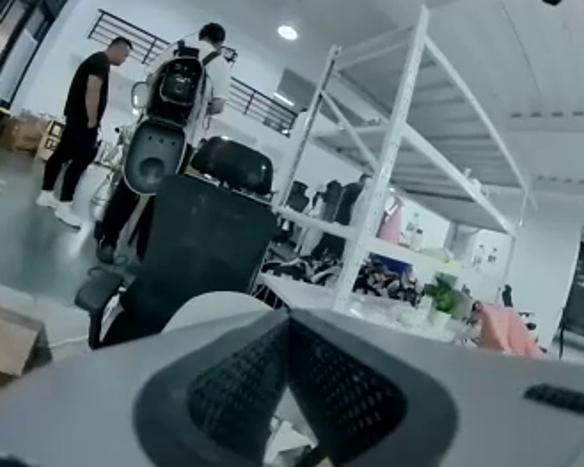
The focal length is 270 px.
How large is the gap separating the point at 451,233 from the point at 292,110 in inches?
228.12

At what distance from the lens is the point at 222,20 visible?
519.6 cm

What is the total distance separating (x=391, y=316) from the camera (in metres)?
1.418

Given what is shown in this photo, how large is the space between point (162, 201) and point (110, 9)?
6802mm

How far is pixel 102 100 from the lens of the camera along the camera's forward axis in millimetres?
1640

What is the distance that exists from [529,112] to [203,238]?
11.232 feet

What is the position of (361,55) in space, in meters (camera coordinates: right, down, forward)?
(0.351, -0.855, 1.096)

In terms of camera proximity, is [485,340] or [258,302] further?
[485,340]

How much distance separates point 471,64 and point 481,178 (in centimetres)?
108.2

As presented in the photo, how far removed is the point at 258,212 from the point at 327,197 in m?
0.314

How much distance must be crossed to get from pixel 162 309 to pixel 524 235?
19.085ft

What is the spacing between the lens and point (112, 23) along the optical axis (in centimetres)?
411.0

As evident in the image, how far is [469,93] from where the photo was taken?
3.454ft

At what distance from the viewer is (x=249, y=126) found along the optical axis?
20.616ft

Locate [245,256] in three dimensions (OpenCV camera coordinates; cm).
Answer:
(-18.6, 9.6, 108.5)

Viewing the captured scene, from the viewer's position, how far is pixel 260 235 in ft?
3.643

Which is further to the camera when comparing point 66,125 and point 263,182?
point 66,125

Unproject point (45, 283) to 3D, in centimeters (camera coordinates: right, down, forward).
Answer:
(-114.1, 28.9, 99.6)

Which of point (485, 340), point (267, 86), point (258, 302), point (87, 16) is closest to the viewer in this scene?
point (258, 302)

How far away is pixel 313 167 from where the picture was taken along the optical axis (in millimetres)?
5471

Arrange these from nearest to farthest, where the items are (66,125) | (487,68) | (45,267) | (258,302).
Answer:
(258,302)
(45,267)
(66,125)
(487,68)

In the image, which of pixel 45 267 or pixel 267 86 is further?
pixel 267 86

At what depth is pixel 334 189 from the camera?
1.170m
